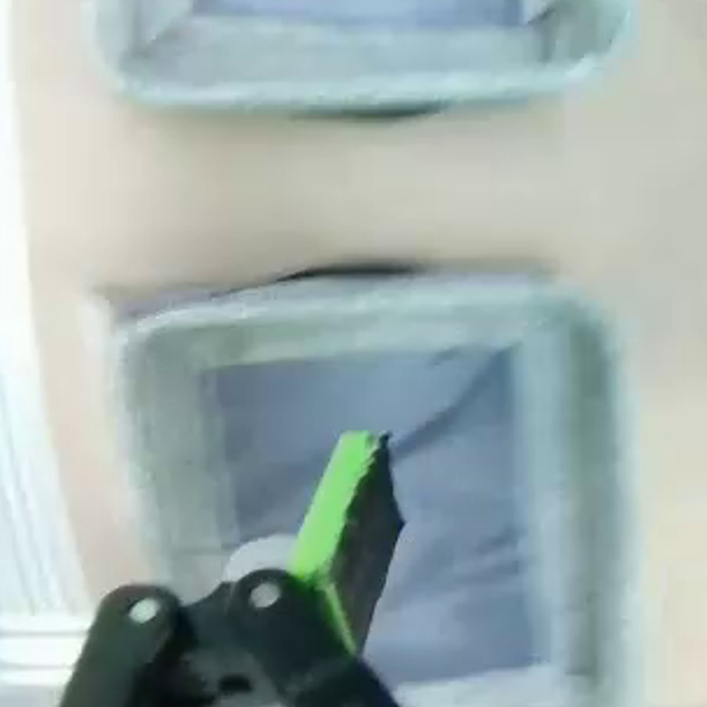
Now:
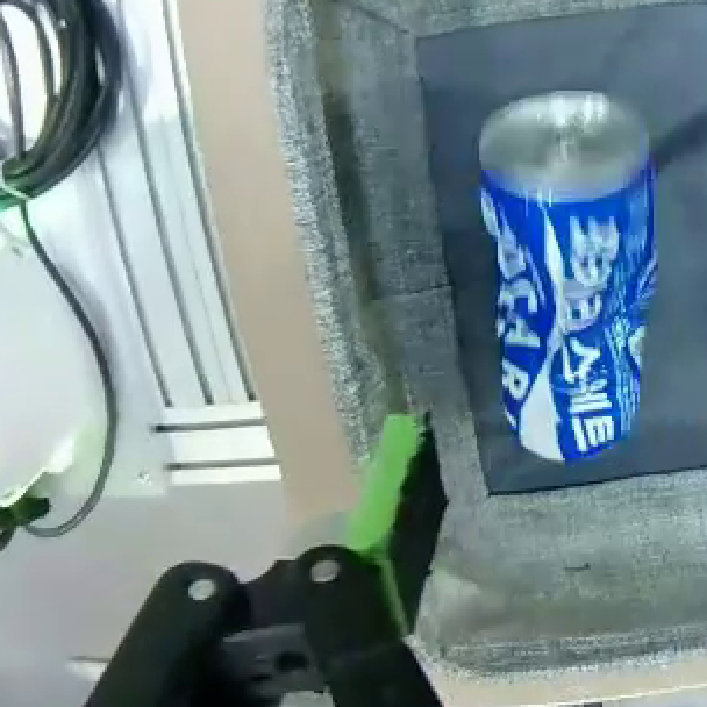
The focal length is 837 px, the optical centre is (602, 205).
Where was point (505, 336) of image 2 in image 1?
hidden
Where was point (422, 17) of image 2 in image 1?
[216, 355]
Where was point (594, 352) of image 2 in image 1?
hidden
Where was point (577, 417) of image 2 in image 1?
hidden
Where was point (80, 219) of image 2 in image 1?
out of view
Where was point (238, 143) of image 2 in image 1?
[76, 434]
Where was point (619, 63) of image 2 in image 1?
[362, 391]
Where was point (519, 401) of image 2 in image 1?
hidden
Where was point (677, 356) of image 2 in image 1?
[413, 599]
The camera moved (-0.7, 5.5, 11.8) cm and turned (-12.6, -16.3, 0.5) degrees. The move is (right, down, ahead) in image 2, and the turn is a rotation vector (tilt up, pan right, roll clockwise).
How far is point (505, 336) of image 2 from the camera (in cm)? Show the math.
Match in image 1: hidden, so can't triangulate
Depth ≈ 30.2 cm
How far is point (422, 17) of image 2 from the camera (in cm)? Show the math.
Match in image 1: (216, 355)
Lens distortion: too large to triangulate
Depth ≈ 29.5 cm
